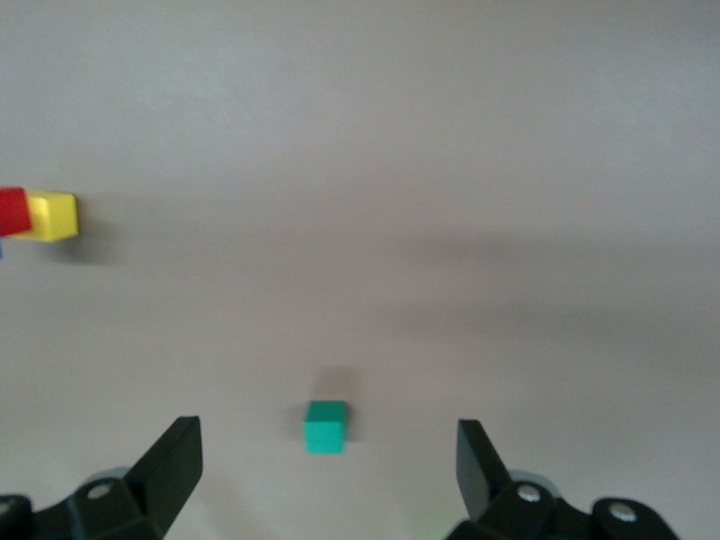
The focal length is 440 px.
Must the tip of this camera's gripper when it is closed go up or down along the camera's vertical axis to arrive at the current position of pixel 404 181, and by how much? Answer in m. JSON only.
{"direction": "up", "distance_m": 0.165}

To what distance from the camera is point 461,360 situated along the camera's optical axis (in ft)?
1.861

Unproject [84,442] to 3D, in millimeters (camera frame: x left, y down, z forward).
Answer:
(404, 249, 626)

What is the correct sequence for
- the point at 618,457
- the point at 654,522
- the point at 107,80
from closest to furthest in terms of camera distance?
the point at 654,522, the point at 107,80, the point at 618,457

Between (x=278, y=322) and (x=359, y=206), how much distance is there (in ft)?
0.600

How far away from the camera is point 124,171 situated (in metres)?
0.519

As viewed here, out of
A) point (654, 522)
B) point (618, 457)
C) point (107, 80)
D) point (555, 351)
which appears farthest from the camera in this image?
point (618, 457)

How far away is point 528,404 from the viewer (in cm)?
58.1

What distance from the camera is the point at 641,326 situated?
545 mm

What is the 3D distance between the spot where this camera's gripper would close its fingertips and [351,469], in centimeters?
50.9

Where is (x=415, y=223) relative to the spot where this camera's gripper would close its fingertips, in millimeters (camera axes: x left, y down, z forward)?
(-74, -118, 357)

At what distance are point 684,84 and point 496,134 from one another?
20.5cm

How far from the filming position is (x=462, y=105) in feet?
1.588

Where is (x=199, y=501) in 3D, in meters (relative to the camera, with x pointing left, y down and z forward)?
(0.245, 0.344, 0.647)

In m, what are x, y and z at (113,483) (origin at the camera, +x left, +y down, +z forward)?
(0.064, 0.054, 0.110)

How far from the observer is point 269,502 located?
64.2 cm

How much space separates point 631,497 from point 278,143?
68.2 cm

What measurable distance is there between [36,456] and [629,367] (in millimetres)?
843

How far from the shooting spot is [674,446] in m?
0.588

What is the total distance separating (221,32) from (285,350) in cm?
38.4

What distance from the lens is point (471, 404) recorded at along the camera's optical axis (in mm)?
584

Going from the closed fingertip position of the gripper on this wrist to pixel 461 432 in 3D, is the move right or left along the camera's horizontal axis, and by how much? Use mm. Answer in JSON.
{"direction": "right", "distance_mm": 43}

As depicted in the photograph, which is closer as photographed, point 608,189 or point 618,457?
point 608,189

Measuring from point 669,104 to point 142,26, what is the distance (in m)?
0.588

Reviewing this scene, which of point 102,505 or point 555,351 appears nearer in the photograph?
point 102,505

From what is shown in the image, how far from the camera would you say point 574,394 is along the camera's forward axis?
0.574 m

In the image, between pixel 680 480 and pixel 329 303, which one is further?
pixel 680 480
